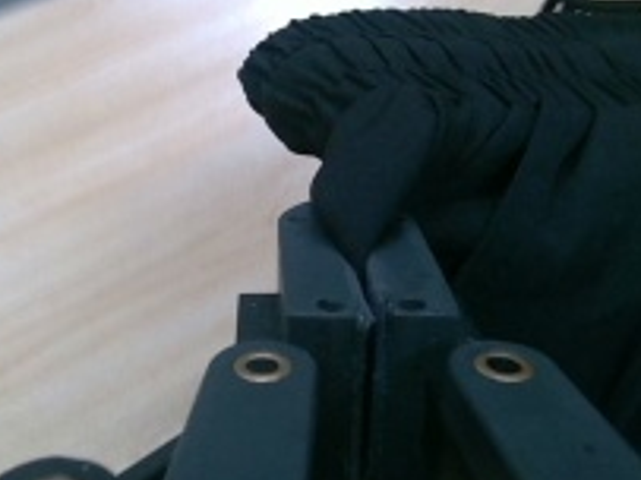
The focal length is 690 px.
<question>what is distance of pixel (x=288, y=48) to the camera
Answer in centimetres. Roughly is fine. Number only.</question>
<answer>16</answer>
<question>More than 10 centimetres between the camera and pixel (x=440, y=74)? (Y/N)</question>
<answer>Y</answer>
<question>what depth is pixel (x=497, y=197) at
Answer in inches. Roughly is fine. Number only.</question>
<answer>6</answer>
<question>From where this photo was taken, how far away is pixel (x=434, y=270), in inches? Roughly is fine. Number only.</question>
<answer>4</answer>
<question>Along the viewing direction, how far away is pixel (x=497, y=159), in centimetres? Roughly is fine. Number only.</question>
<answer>15</answer>
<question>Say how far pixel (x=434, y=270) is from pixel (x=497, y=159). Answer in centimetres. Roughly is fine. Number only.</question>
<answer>6</answer>
